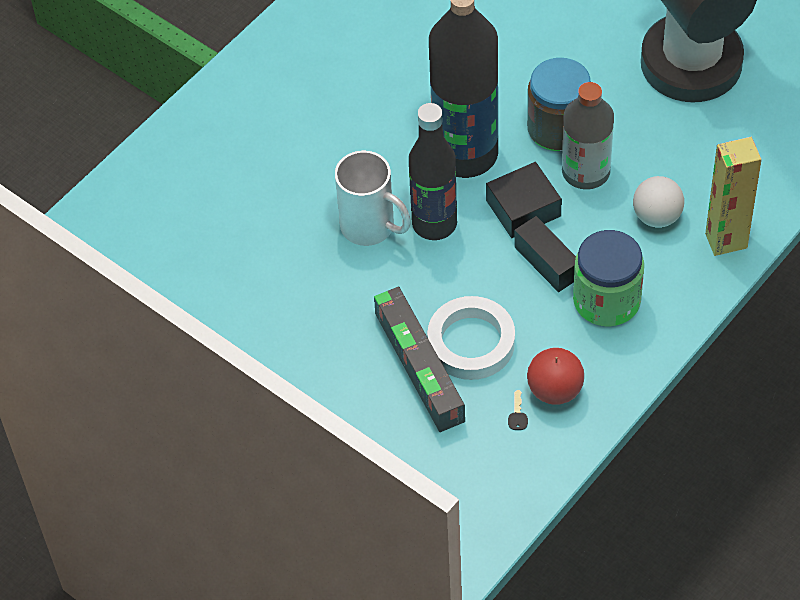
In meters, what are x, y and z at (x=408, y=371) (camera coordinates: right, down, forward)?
(0.011, 0.090, 2.814)

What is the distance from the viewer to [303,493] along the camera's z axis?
258.4cm

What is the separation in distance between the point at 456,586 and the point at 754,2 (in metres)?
0.924

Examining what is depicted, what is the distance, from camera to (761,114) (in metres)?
3.033

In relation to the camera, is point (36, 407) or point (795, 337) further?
point (795, 337)

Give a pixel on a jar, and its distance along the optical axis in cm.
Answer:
[608, 278], 277.1 cm

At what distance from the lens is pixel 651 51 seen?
305.6 cm

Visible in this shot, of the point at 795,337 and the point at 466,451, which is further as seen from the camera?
the point at 795,337

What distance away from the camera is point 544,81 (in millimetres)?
2945

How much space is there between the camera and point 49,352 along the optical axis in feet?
9.327

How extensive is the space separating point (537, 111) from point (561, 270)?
0.234m

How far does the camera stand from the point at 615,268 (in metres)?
2.779

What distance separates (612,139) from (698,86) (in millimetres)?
176

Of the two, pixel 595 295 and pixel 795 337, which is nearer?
pixel 595 295

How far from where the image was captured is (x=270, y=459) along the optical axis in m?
2.578

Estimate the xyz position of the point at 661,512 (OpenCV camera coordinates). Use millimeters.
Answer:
(431, 350, 3693)

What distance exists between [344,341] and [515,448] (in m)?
0.268

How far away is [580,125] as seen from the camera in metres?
2.875
